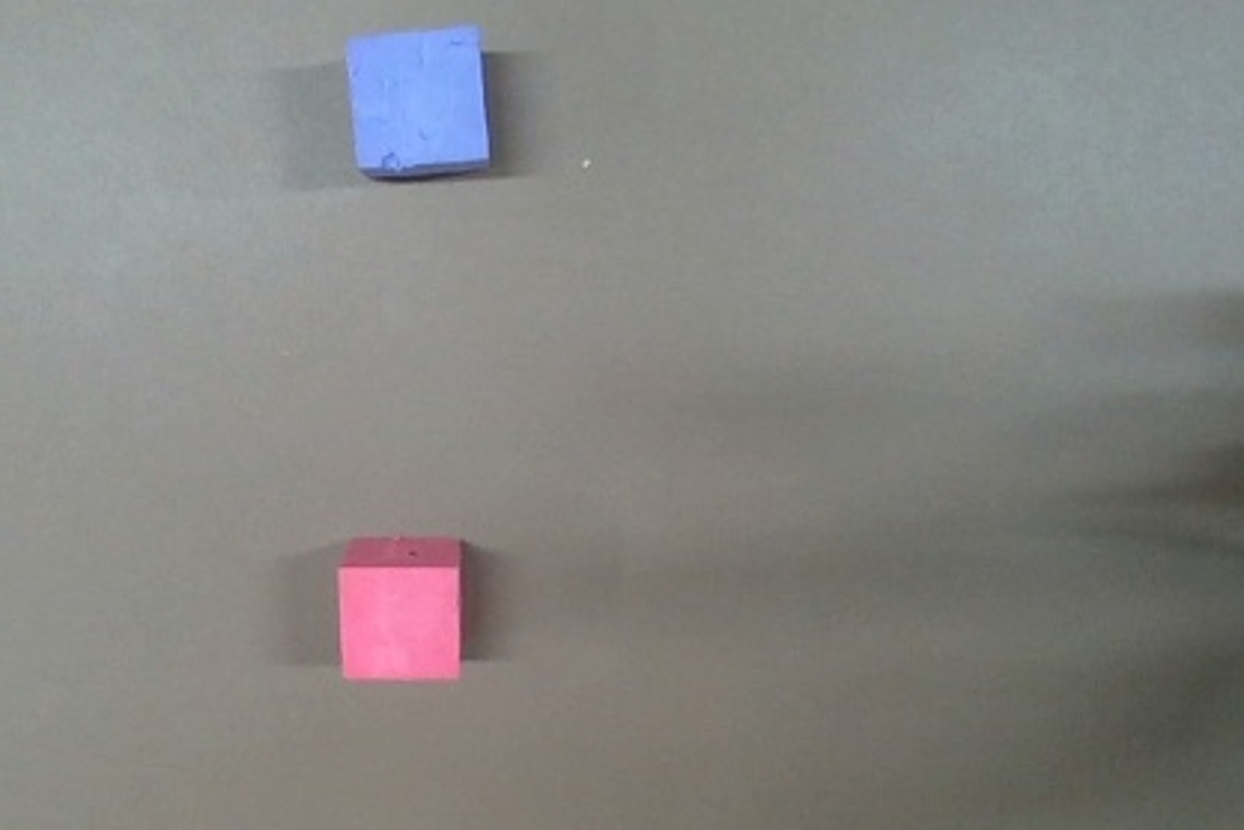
What would you say the width of the red-pink block is?
(A) 241mm
(B) 59mm
(C) 119mm
(D) 29mm
(B) 59mm
